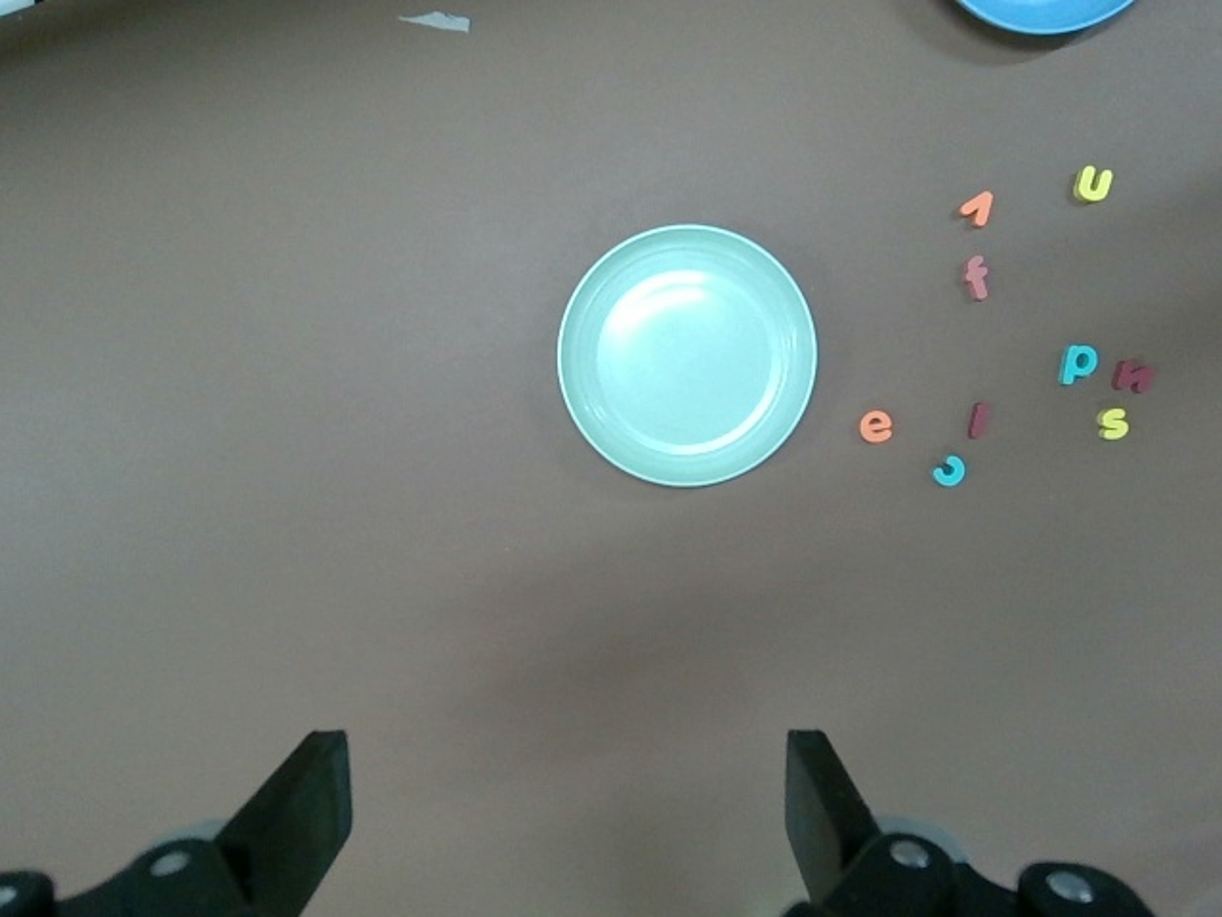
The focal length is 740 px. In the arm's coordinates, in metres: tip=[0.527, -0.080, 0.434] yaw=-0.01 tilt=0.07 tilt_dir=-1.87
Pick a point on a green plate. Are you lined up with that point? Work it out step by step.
Green plate: pixel (690, 352)
Spot straight below the gripper: (615, 461)
Error right in the image ~ 0.060 m
Error up in the image ~ 0.083 m
Image right, in the arm's axes = (cos(yaw), sin(yaw)) = (cos(-0.01), sin(-0.01)) = (1.000, -0.010)
Image up, in the arm's axes = (-sin(yaw), cos(yaw)) = (0.010, 1.000)
Move = error right * image right + error up * image up = 0.060 * (1.000, -0.010) + 0.083 * (0.010, 1.000) = (0.061, 0.082) m
New position = tip + move = (0.527, -0.080) + (0.061, 0.082) = (0.588, 0.002) m
Length of the move = sqrt(0.061**2 + 0.082**2) = 0.102 m
Lined up (within 0.02 m)? 0.102 >= 0.02, so no
